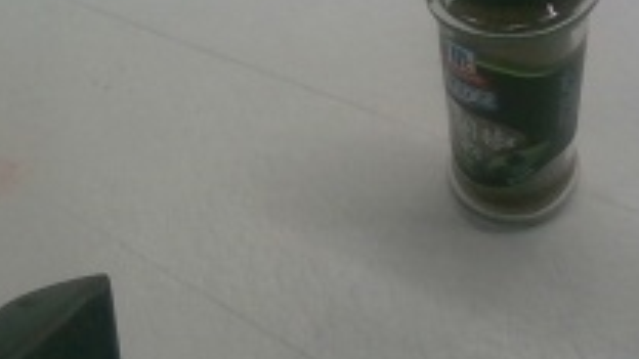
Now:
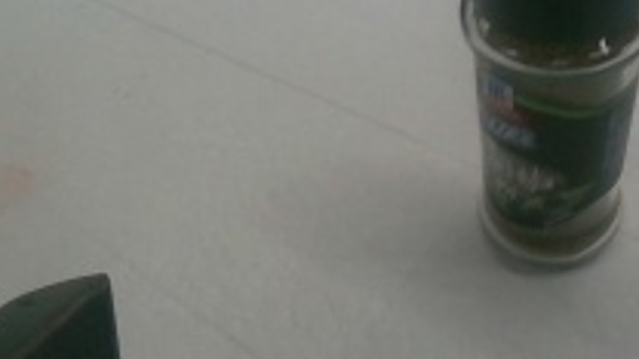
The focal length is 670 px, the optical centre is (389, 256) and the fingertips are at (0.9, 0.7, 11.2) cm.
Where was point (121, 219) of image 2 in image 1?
[109, 202]
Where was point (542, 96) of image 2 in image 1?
[500, 59]
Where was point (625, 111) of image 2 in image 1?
[575, 73]
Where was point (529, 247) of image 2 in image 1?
[495, 205]
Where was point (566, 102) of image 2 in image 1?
[522, 64]
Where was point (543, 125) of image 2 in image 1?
[503, 86]
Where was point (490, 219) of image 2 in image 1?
[458, 183]
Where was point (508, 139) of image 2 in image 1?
[471, 102]
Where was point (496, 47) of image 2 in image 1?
[457, 16]
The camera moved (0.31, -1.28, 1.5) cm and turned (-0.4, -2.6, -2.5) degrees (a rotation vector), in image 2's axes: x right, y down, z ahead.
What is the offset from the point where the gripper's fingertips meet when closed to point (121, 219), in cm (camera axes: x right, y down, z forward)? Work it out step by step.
Same point in image 1: (109, 202)
Lens distortion: small
Without the rotation = (109, 202) rotated by (0.4, 2.6, 2.5) degrees = (147, 187)
Disparity in y = 187 - 219 = -32 px
Pixels from centre = 187 - 256 = -69 px
Depth = (focal length · move down - pixels from centre · move ahead) / disparity = (670 · (-1.28) - (-69) · 1.5) / (-32) = (-857.6 - (-103.5)) / (-32) = -754.1 / (-32) = 23.6 cm
Right of the camera = (x - centre x) · depth / focal length = (121 - 389) · 23.6 / 670 = -9.4 cm
Down from the camera = (y - centre y) · depth / focal length = (219 - 256) · 23.6 / 670 = -1.3 cm
Offset = (right, down, depth) - fingertips = (-9.4, -1.3, 23.6) - (0.9, 0.7, 11.2) = (-10.3, -2.0, 12.4) cm
Between the fingers? no
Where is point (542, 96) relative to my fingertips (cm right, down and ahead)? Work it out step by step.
Same point in image 1: (500, 59)
Lens distortion: small
Without the rotation = (500, 59) rotated by (0.4, 2.6, 2.5) degrees = (540, 58)
Disparity in y = 58 - 96 = -38 px
Pixels from centre = 58 - 256 = -198 px
Depth = (focal length · move down - pixels from centre · move ahead) / disparity = (670 · (-1.28) - (-198) · 1.5) / (-38) = (-857.6 - (-297)) / (-38) = -560.6 / (-38) = 14.8 cm
Right of the camera = (x - centre x) · depth / focal length = (542 - 389) · 14.8 / 670 = 3.4 cm
Down from the camera = (y - centre y) · depth / focal length = (96 - 256) · 14.8 / 670 = -3.5 cm
Offset = (right, down, depth) - fingertips = (3.4, -3.5, 14.8) - (0.9, 0.7, 11.2) = (2.5, -4.2, 3.6) cm
Between the fingers? no
